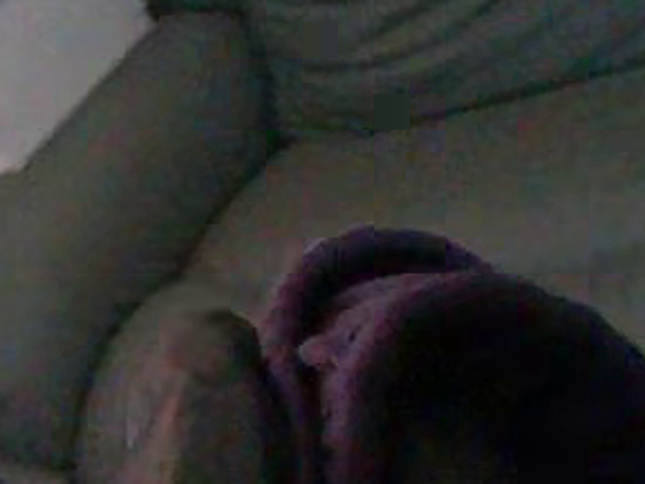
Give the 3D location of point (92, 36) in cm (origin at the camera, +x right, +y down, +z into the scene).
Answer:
(-23.1, -20.6, 91.1)

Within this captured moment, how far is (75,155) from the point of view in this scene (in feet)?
2.69

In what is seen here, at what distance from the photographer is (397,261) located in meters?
0.09

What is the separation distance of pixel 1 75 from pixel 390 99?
1.191 ft

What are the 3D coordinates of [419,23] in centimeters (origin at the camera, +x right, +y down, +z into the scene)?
(8.8, -19.9, 85.5)

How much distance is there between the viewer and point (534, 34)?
826mm

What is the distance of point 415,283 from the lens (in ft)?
0.26

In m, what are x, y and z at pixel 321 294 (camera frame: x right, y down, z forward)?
(0.000, 0.005, 0.085)

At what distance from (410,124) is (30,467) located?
0.47 metres

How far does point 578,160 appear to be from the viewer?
71.3cm

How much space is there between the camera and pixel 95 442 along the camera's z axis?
0.68 m

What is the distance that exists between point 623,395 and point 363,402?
29mm

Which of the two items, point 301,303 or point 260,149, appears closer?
point 301,303

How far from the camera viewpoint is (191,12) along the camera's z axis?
0.99 meters

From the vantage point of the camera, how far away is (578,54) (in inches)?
32.25

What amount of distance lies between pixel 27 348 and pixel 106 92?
1.009 feet

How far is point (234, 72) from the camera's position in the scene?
942 millimetres

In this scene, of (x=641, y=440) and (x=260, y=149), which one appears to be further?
(x=260, y=149)

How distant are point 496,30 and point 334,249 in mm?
784

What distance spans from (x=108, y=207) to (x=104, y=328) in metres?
0.12
